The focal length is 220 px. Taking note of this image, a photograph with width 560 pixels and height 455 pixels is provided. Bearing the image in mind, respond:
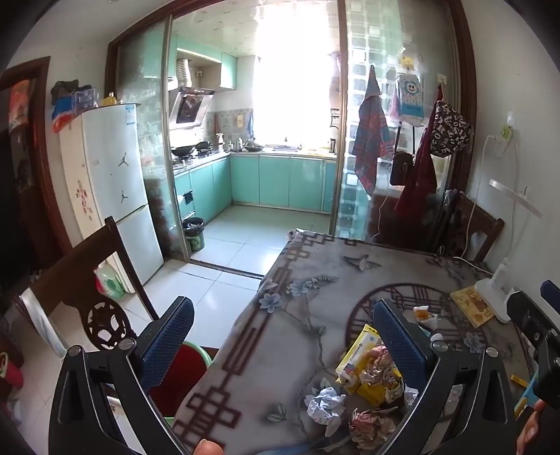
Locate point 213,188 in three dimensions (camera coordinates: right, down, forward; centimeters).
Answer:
(-83.7, -59.6, 257.0)

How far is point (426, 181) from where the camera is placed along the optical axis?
2.861 ft

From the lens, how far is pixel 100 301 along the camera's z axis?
440 mm

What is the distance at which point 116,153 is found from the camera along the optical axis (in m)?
1.100

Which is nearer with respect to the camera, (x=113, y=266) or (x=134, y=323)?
(x=134, y=323)

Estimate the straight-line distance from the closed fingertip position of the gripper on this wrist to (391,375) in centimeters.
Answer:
29.7

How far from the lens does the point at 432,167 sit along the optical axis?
87.2 centimetres

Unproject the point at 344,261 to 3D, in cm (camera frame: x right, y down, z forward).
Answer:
(21.0, 8.3, 67.9)

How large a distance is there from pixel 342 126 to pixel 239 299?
1334 mm

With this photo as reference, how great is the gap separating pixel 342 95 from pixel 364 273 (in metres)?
0.934

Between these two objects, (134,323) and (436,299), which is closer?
(436,299)

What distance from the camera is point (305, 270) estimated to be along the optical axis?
640 millimetres

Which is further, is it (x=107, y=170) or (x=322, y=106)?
(x=322, y=106)

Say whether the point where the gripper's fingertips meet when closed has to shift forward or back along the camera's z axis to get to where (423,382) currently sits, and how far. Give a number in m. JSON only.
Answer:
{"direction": "back", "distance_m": 0.078}

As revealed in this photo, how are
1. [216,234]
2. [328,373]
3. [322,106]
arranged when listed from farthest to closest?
1. [322,106]
2. [216,234]
3. [328,373]

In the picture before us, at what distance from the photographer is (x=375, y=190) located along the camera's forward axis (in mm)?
1161

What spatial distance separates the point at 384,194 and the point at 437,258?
575 mm

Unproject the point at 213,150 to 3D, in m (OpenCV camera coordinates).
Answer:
(-0.931, -1.186, 2.722)

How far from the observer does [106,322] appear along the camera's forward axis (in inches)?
17.50

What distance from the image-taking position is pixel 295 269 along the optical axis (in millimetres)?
643

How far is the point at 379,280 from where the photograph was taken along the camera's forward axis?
591 millimetres

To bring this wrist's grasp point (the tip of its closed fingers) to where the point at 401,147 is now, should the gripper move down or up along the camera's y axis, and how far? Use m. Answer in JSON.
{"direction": "up", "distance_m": 0.515}

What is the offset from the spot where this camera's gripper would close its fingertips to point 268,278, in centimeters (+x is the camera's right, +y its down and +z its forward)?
(-3.4, 8.6, 48.0)

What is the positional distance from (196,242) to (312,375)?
1897mm

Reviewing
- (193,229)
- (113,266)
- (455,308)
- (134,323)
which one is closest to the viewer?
(455,308)

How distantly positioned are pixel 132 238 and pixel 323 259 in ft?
4.898

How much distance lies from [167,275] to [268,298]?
153.3cm
